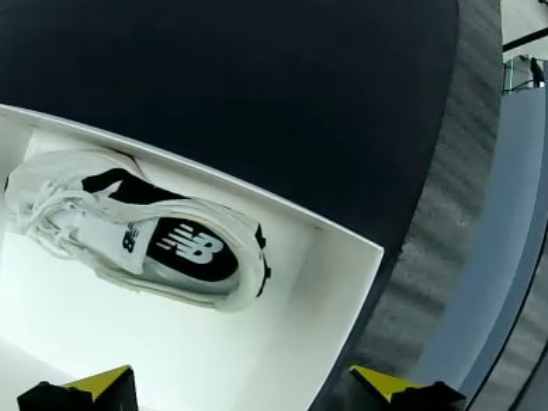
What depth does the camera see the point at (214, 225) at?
about 9.1 inches
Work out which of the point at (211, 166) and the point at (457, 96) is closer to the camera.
the point at (211, 166)
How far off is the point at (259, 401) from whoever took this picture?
about 10.3 inches
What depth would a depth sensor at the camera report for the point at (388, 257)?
about 13.6 inches
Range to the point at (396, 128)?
about 13.6 inches
